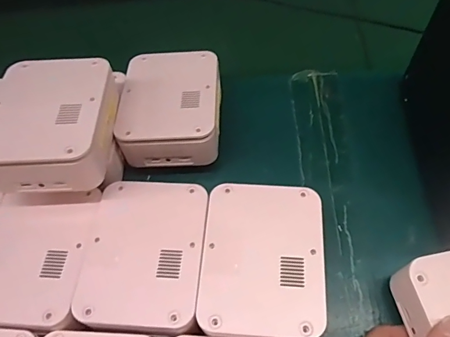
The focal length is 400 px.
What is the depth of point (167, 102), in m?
0.401
